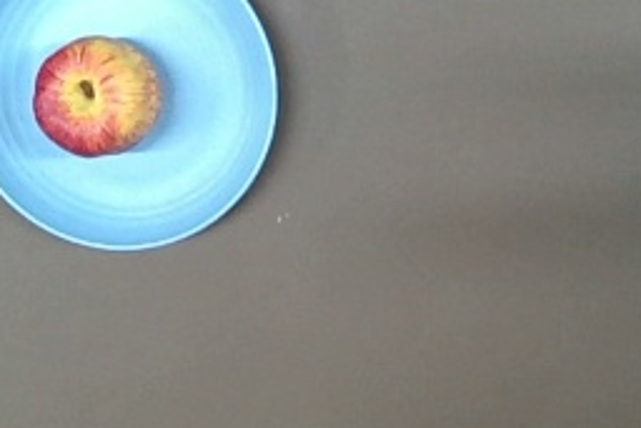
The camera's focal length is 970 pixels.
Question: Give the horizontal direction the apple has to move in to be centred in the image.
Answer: right

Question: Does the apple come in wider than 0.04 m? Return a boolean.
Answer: true

